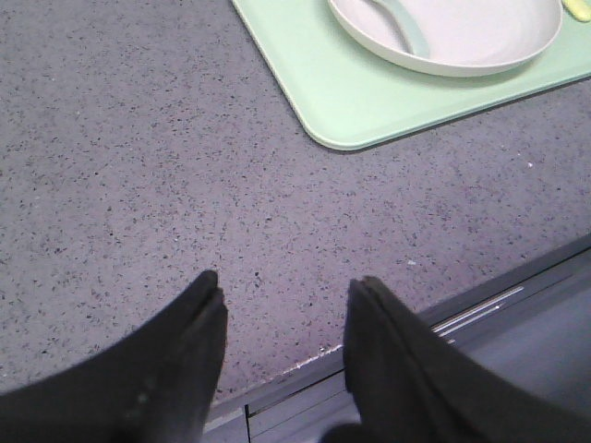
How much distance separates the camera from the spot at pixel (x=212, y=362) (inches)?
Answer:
It's about 4.1 in away.
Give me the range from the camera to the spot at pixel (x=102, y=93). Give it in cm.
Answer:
Estimated at 36.6 cm.
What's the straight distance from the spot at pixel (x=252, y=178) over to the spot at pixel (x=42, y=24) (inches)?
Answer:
Roughly 9.9 in.
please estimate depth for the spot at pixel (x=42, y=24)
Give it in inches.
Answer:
I'd estimate 16.0 in.
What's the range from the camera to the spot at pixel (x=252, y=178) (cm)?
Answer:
33.2 cm.
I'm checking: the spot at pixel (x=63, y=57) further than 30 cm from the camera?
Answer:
yes
